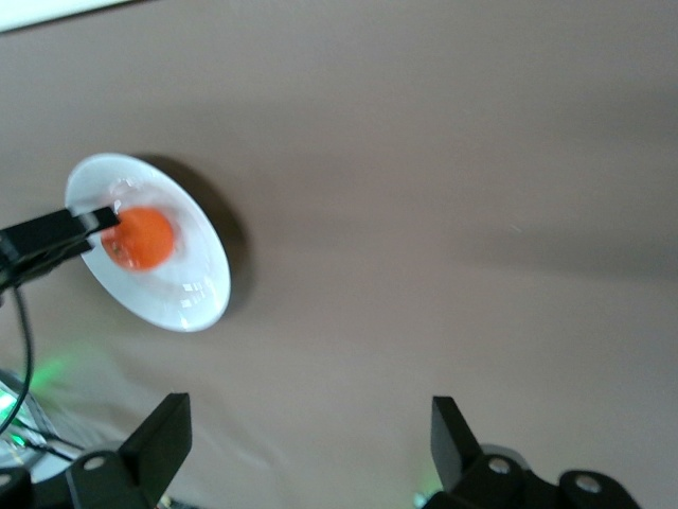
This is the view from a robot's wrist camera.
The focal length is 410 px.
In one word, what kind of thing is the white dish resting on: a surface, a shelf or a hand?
Surface
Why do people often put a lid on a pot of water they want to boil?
To trap heat so it boils faster
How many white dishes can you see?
There is one white dish.
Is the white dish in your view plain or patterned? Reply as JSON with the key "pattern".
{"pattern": "plain"}
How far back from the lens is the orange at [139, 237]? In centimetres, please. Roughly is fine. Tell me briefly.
Seen from the camera, the orange at [139, 237] lies at a depth of 44 cm.
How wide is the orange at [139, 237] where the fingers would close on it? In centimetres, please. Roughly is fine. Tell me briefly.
For the orange at [139, 237], the width is 7 cm.
